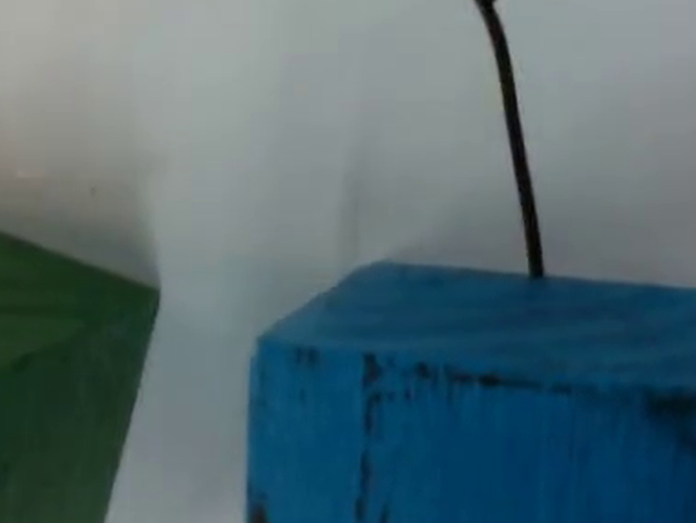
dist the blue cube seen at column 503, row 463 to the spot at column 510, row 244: 2.0 inches
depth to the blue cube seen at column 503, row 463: 4.5 inches
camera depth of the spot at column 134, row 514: 7.2 inches
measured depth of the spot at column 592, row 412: 4.4 inches
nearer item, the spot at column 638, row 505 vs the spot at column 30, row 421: the spot at column 638, row 505
